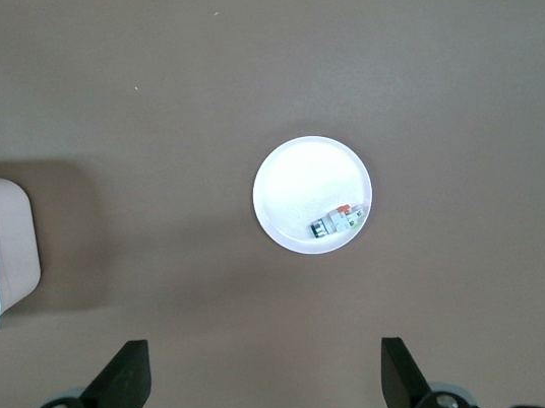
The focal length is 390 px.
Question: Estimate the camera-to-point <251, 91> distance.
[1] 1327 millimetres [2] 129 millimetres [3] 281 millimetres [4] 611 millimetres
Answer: 4

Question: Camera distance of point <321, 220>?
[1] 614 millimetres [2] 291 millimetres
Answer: 1

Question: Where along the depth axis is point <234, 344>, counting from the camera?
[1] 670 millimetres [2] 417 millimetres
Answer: 1

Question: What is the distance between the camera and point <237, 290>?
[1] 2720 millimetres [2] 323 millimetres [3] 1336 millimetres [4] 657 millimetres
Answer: 4

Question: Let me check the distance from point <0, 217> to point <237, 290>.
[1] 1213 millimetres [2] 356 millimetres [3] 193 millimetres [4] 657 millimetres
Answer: 2

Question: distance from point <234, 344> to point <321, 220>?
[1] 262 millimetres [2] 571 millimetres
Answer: 1

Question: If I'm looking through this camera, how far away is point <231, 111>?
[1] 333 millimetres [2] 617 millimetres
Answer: 2

